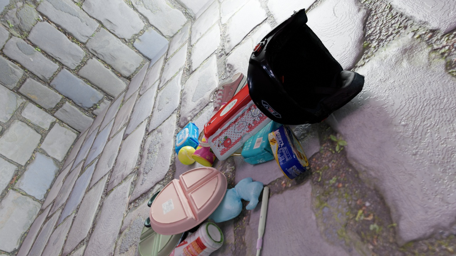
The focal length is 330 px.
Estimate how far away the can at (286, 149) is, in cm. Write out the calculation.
Opposite edges: (275, 129), (300, 174)
True size: about 11.8 cm
Size in pixels = sqrt((300 - 275)^2 + (174 - 129)^2) = 51 px
Depth = focal length * true size / size in pixels = 330 * 11.8 / 51 = 76.4 cm
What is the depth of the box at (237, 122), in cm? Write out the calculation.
Opposite edges: (209, 146), (255, 105)
True size: about 17.0 cm
Size in pixels = sqrt((255 - 209)^2 + (146 - 105)^2) = 62 px
Depth = focal length * true size / size in pixels = 330 * 17.0 / 62 = 90.5 cm
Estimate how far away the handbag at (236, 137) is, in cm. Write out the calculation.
Opposite edges: (214, 153), (261, 112)
True size: about 19.1 cm
Size in pixels = sqrt((261 - 214)^2 + (153 - 112)^2) = 62 px
Depth = focal length * true size / size in pixels = 330 * 19.1 / 62 = 101.7 cm
